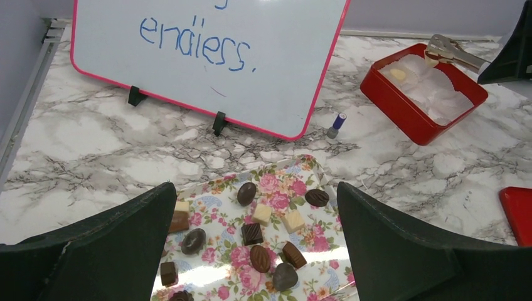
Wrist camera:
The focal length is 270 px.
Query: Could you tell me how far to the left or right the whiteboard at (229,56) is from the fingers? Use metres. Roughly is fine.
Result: 0.05m to the left
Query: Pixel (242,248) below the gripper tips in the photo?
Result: yes
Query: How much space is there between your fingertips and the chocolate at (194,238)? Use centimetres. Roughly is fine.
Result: 24cm
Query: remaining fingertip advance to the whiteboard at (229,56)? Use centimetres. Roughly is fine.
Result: 31cm
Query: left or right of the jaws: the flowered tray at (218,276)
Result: left
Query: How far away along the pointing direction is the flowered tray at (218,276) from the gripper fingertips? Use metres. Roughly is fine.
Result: 0.02m
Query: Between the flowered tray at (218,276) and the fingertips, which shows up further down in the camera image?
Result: the flowered tray at (218,276)
